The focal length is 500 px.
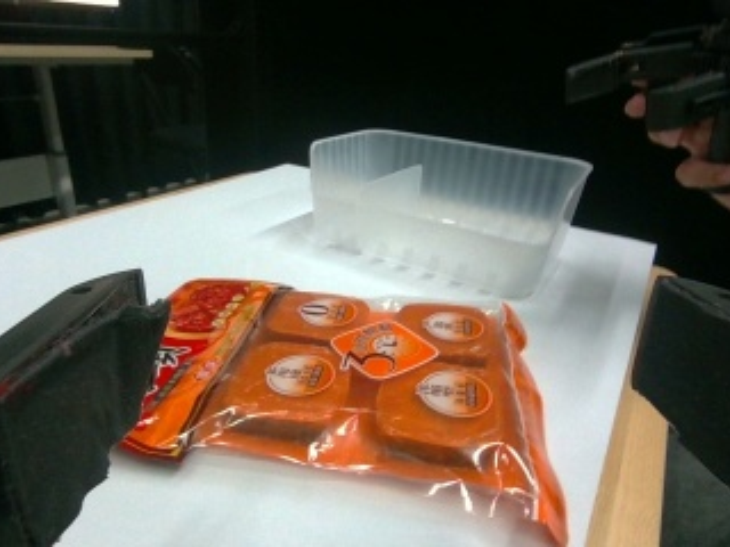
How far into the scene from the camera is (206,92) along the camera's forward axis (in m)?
1.538

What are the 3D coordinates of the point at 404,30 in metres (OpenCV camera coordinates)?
(0.103, -0.632, 1.289)

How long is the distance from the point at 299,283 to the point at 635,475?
260mm

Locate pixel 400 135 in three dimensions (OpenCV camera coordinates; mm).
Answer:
(37, -148, 534)

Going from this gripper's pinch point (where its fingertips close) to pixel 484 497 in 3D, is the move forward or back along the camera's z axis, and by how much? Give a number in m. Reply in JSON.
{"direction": "forward", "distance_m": 0.105}

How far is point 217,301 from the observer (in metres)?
0.348

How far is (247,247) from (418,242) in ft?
0.529

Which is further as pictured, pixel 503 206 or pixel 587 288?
pixel 503 206

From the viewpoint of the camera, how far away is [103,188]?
243.2 cm

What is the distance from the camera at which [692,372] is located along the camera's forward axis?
0.268ft

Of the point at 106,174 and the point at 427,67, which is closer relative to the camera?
the point at 427,67

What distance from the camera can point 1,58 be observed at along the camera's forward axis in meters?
1.023

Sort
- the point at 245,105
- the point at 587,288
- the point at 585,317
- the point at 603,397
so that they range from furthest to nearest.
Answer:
the point at 245,105
the point at 587,288
the point at 585,317
the point at 603,397

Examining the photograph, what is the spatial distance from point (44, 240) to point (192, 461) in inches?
12.85

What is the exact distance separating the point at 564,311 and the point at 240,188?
0.419 meters

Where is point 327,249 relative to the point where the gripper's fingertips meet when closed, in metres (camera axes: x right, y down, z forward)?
(-0.042, -0.025, 0.360)

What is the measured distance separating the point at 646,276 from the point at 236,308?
14.61 inches

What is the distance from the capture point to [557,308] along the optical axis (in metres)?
0.395

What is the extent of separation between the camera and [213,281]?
383 mm

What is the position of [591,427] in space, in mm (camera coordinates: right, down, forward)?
(125, 85, 276)

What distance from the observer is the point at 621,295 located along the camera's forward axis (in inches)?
16.76

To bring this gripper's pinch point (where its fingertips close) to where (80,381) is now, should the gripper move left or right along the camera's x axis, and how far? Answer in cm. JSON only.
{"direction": "left", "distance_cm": 4.5}

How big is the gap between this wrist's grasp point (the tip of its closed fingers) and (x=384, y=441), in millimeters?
137

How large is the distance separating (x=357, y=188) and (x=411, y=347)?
283 mm

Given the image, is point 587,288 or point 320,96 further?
point 320,96

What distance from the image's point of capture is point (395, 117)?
137.0cm

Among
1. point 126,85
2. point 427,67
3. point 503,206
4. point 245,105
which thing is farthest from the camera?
point 126,85
